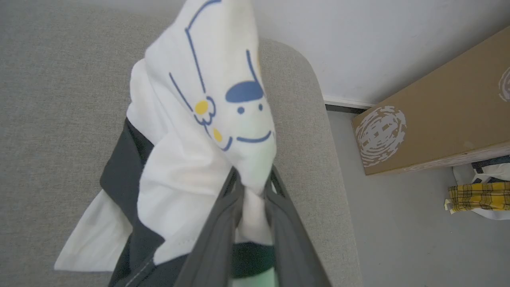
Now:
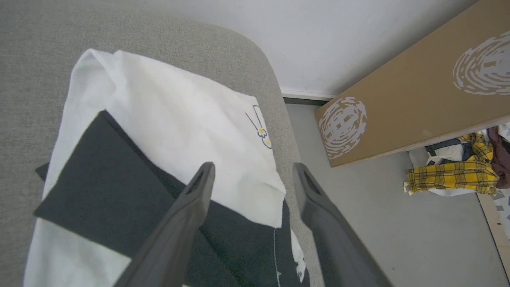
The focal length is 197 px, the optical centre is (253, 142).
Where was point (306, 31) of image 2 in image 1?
[348, 43]
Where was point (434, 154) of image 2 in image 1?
[481, 171]
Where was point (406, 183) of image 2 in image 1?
[448, 201]
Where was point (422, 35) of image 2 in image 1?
[469, 47]
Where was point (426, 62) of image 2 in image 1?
[470, 74]
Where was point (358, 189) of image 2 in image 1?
[394, 201]
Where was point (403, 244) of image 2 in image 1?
[440, 264]
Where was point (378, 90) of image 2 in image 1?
[420, 100]
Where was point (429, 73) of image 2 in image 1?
[473, 85]
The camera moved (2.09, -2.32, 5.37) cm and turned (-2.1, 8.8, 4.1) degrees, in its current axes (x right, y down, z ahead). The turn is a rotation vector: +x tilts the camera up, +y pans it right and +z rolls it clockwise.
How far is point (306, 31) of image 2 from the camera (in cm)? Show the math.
In image 1: (348, 43)
Lens distortion: small
Corrected for the turn = (348, 43) rotated by (2.1, -8.8, -4.1) degrees = (307, 34)
Parallax in y = 34 − 31 = 3 px, too small to triangulate
Depth by eye ≈ 47.0 cm
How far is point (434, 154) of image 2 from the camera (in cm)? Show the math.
In image 1: (481, 171)
Lens distortion: too large to triangulate
Depth by eye ≈ 80.7 cm
